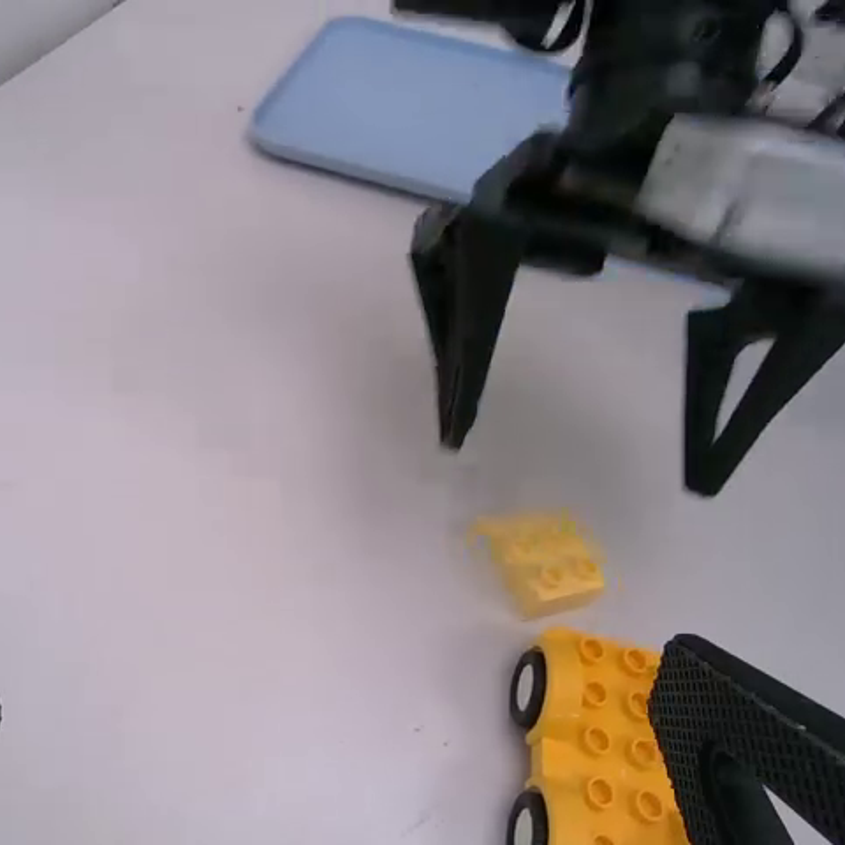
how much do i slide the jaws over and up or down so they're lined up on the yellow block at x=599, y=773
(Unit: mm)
90 mm to the right, 126 mm down.
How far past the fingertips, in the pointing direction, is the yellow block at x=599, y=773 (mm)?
80 mm.
